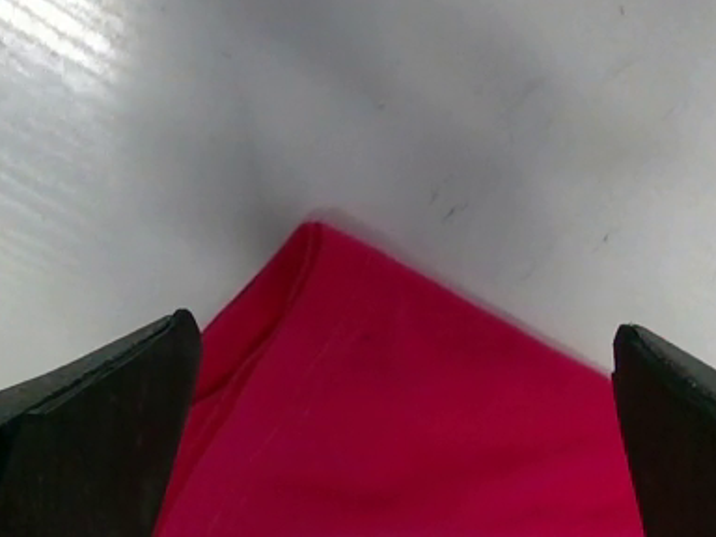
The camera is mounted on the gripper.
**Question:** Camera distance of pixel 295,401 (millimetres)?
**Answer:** Looks like 230 mm.

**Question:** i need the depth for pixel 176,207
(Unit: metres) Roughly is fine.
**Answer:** Maybe 0.20 m.

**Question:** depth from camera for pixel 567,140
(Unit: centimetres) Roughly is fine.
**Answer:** Approximately 20 cm.

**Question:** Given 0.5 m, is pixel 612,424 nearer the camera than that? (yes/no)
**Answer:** yes

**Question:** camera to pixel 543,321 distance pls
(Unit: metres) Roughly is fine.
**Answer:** Roughly 0.23 m.

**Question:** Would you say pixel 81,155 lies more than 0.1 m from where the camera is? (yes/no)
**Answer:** yes

